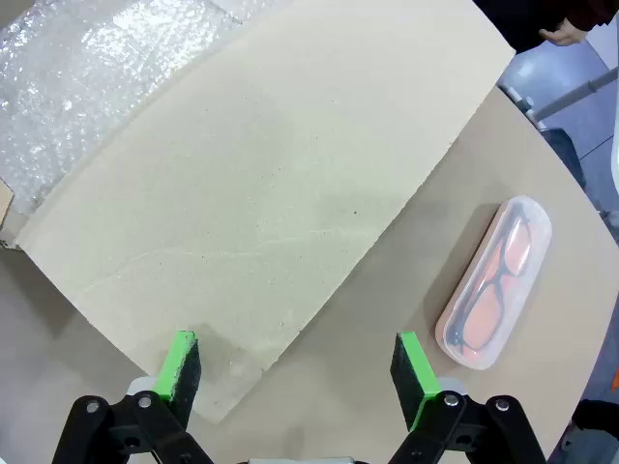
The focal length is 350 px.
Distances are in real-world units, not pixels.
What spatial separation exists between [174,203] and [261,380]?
151mm

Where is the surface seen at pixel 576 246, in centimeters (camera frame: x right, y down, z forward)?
(28.7, 0.9, 30.0)

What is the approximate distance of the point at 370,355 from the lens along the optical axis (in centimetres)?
24.8

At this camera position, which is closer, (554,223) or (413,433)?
(413,433)

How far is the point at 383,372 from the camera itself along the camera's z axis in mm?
248

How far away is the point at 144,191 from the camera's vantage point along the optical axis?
13.1cm

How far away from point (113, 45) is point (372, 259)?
0.871 feet

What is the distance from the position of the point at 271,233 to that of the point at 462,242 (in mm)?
190

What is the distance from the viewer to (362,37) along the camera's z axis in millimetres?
159

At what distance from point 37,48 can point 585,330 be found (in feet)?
2.012

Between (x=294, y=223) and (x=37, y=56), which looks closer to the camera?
(x=294, y=223)

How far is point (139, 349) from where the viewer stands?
0.126 m

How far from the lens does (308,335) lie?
240mm

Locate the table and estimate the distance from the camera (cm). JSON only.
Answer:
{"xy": [376, 320], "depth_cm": 25.0}

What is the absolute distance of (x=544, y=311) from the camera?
0.932 ft

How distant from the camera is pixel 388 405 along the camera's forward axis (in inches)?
9.74

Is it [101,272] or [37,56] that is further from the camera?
[37,56]

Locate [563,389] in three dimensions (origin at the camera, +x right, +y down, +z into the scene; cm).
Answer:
(27.7, 16.5, 28.6)
